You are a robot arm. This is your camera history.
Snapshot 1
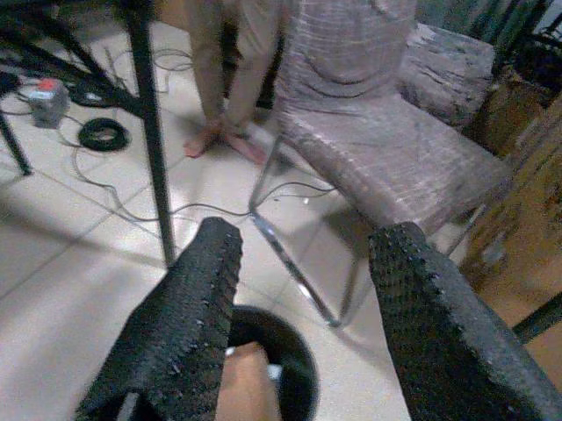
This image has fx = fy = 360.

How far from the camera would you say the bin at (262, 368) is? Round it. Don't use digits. sixty-three centimetres
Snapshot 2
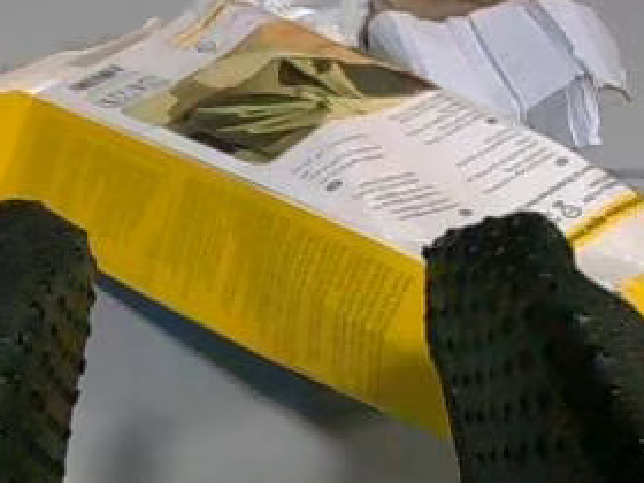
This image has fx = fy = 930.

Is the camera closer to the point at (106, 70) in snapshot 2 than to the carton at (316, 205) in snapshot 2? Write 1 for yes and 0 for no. 0
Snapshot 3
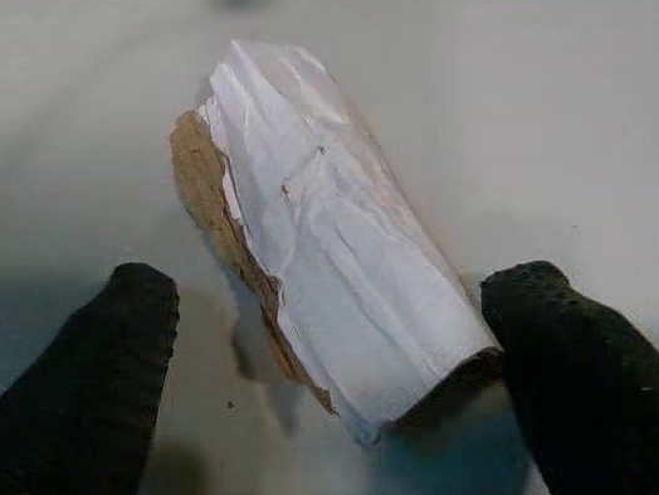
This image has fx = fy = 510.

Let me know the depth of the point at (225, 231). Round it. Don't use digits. eleven centimetres
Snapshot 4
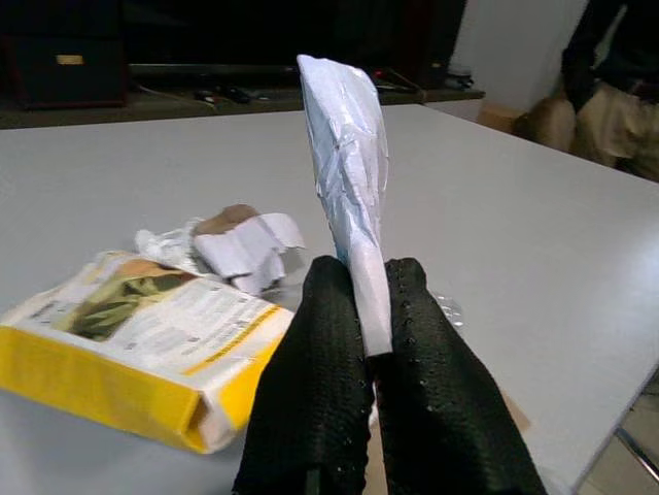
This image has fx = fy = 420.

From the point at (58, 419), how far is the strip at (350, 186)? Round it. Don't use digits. twenty-two centimetres
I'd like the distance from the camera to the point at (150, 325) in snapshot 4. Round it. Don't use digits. twenty centimetres
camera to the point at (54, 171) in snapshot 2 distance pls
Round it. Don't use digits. twenty-three centimetres
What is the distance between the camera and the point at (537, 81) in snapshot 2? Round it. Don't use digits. thirty centimetres
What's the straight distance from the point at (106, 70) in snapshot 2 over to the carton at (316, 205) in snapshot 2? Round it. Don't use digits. ten centimetres
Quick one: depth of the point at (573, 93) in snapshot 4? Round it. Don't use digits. one hundred eight centimetres
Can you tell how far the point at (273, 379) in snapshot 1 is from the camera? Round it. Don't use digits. sixty-four centimetres
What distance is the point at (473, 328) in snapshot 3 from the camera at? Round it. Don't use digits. eight centimetres
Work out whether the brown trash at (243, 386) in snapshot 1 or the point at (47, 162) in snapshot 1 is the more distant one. the point at (47, 162) in snapshot 1
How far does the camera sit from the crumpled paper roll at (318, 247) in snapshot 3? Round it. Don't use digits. nine centimetres
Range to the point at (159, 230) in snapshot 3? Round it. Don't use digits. eleven centimetres
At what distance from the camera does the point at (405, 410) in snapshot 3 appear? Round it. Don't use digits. seven centimetres
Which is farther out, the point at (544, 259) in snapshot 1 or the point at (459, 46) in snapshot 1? the point at (459, 46) in snapshot 1
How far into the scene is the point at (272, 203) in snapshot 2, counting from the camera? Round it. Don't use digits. nineteen centimetres
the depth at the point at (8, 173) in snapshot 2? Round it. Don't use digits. twenty-four centimetres
